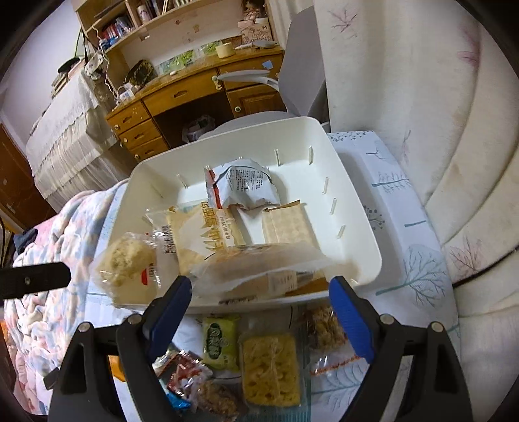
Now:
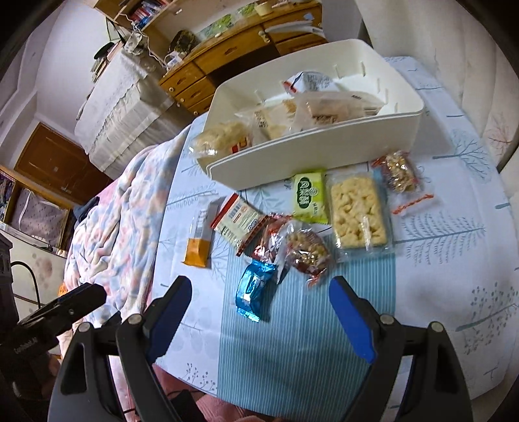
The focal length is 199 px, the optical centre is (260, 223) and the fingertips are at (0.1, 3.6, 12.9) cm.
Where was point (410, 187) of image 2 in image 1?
[337, 349]
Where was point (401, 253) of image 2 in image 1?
[318, 401]
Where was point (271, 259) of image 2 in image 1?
[185, 395]
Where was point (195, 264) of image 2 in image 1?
[116, 374]
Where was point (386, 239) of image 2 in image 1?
[299, 401]
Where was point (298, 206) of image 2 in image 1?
[207, 355]
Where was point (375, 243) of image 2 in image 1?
[286, 406]
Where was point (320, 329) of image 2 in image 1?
out of view
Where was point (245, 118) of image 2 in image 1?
[152, 235]
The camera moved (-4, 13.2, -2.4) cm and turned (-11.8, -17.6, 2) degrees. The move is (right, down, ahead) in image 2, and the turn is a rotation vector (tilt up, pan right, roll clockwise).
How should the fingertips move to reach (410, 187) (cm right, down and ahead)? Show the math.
Match in image 1: (337, 349)
Lens distortion: too large to triangulate
Estimated depth ≈ 18.1 cm
Right of the camera ≈ 17.5 cm
Down from the camera ≈ -4.3 cm
Offset = (right, down, depth) - fingertips = (17.5, -4.3, 18.1) - (0.1, 3.6, 12.9) = (17.4, -7.9, 5.2) cm
If I closed now, would that point be between the fingertips? no
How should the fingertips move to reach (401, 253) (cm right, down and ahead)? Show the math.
Match in image 1: (318, 401)
Lens distortion: too large to triangulate
Estimated depth ≈ 18.2 cm
Right of the camera ≈ 15.9 cm
Down from the camera ≈ 3.3 cm
Offset = (right, down, depth) - fingertips = (15.9, 3.3, 18.2) - (0.1, 3.6, 12.9) = (15.8, -0.3, 5.3) cm
If I closed now, would that point be between the fingertips? no
